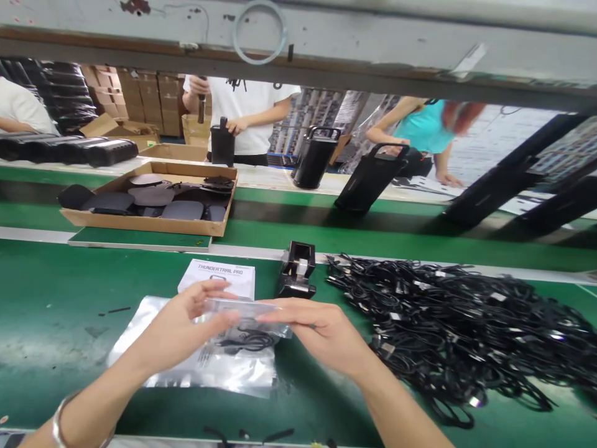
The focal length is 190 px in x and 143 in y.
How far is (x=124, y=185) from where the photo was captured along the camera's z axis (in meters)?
0.451

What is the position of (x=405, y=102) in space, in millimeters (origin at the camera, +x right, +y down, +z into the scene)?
(425, -668, 954)

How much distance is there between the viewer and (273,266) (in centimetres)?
41.1

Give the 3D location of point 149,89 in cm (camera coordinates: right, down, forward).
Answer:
(-253.4, -310.0, 280.8)

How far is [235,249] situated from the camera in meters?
0.439

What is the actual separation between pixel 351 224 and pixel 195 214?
610 mm

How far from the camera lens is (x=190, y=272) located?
31.8cm

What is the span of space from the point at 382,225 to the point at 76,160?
128.4cm

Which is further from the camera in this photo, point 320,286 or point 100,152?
point 100,152

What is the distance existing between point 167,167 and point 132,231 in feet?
1.450

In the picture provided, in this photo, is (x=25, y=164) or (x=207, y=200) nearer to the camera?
(x=207, y=200)

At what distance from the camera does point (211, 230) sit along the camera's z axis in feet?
1.290

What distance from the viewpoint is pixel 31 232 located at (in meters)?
0.314

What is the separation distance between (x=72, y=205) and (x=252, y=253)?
432mm

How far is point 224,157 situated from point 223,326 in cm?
86.2

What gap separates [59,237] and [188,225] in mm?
305

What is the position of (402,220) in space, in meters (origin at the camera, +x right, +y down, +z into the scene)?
(0.371, -0.017, 0.856)

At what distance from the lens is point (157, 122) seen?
3396 mm

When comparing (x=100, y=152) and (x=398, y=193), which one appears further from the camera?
(x=398, y=193)

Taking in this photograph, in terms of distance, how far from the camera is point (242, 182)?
30.63 inches

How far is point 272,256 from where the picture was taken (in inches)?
17.14
